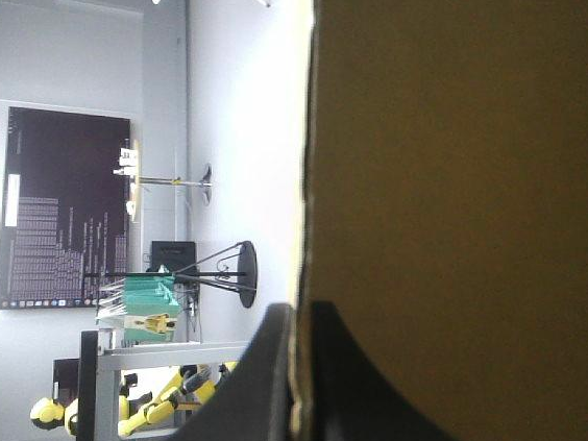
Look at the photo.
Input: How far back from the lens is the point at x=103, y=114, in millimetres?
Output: Somewhere near 4420mm.
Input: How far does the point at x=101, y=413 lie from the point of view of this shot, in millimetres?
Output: Depth: 1403mm.
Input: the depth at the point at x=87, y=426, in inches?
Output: Looks like 53.6in.
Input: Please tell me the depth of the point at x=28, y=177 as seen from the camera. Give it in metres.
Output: The camera is 4.109m from the point at x=28, y=177.
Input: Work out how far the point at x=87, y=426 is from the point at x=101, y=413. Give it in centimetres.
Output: Somewhere around 5.1cm.
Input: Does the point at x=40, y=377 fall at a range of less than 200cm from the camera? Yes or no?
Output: No.
